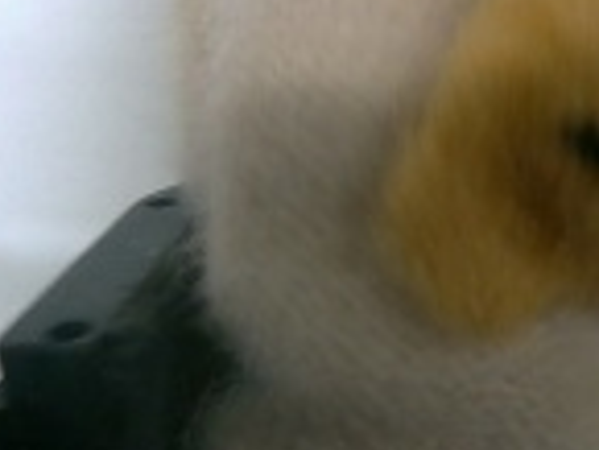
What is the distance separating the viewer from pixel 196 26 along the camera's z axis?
0.11 metres

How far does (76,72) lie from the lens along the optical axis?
0.12m

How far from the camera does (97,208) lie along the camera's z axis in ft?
0.39

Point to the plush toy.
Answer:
(522, 373)

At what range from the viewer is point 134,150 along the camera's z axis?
0.387 feet

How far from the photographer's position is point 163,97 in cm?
11.5
